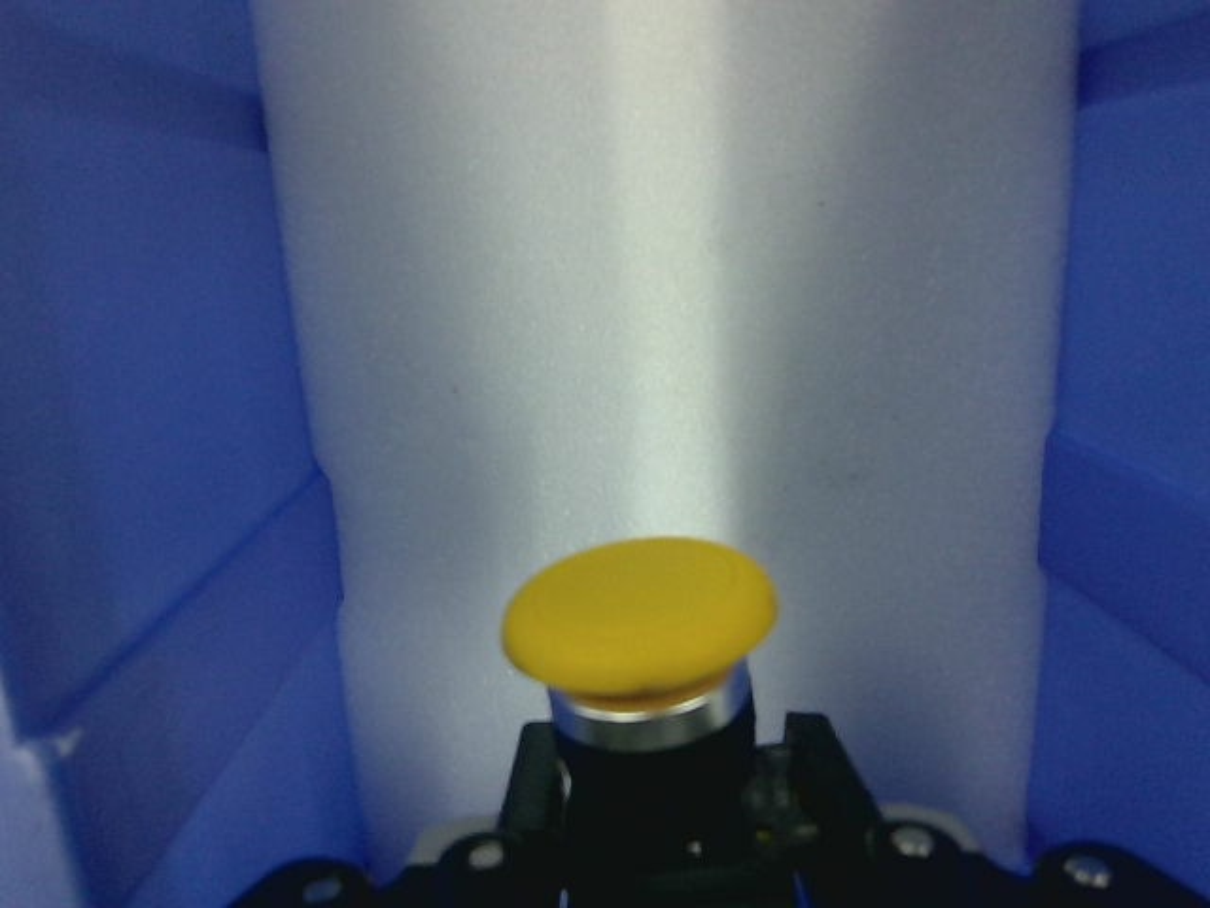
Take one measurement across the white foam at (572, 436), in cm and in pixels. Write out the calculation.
True size: about 17.0 cm
Opposite edges: (316, 436), (1042, 436)
Apparent size = 1042 - 316 = 726 px
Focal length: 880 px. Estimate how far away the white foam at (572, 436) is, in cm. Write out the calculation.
Distance from the camera = focal length * true size / apparent size = 880 * 17.0 / 726 = 20.6 cm
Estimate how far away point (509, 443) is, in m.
0.206
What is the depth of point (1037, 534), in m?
0.213
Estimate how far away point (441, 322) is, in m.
0.199
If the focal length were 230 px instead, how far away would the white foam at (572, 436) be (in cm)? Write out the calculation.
Distance from the camera = focal length * true size / apparent size = 230 * 17.0 / 726 = 5.4 cm
